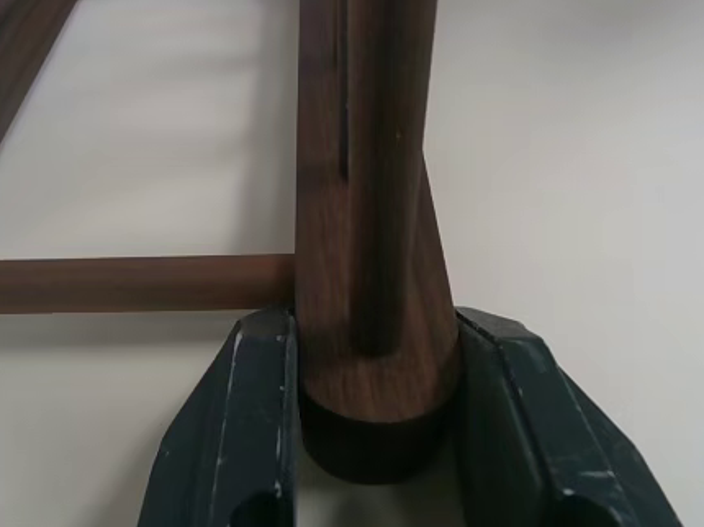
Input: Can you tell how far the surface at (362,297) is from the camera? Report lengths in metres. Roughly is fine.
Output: 0.08 m
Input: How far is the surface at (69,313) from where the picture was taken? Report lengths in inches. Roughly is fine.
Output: 5 in
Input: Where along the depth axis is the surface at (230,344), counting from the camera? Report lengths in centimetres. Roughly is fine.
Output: 8 cm
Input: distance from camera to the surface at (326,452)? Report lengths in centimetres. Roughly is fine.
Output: 9 cm
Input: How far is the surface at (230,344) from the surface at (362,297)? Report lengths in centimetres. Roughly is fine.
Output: 2 cm
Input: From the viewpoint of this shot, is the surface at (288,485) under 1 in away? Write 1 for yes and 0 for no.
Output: 0
